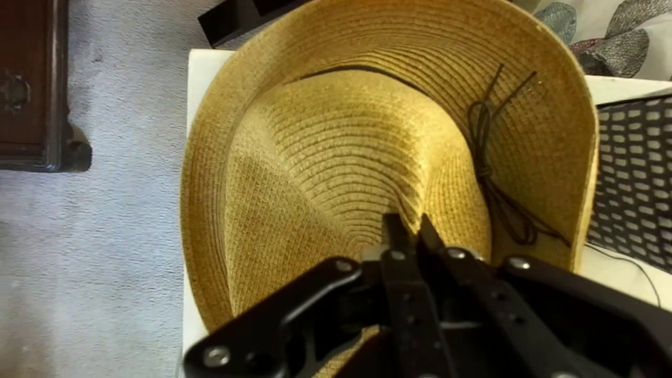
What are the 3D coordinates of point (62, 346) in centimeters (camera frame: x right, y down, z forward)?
(-79.7, 44.9, 111.4)

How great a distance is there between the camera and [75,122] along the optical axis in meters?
1.047

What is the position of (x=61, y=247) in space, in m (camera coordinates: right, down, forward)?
(-0.777, 0.158, 1.082)

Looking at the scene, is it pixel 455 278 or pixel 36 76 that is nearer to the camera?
pixel 455 278

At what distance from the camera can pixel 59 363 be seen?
112.1 cm

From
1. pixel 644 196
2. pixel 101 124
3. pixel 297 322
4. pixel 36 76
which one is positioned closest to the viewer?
pixel 297 322

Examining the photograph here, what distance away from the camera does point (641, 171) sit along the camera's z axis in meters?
0.252

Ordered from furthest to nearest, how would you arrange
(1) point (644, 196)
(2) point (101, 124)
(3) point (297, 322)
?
(2) point (101, 124) > (1) point (644, 196) > (3) point (297, 322)

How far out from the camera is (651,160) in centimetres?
24.2

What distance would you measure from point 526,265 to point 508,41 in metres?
0.119

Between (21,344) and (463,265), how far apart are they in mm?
1442

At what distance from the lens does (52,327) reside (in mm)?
1107

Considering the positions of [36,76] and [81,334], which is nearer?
[36,76]

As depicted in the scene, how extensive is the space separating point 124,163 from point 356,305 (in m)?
1.111

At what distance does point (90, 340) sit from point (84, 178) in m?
0.469

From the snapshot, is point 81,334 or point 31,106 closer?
point 31,106

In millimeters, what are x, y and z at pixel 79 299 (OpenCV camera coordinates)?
(-737, 308, 1097)

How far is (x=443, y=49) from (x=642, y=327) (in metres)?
0.152

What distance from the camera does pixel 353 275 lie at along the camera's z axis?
11.7 cm

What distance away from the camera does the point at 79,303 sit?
1098mm

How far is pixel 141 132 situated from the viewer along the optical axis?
104.6 centimetres

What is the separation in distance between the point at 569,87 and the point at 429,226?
0.096 metres

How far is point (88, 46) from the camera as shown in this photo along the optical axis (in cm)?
102.6
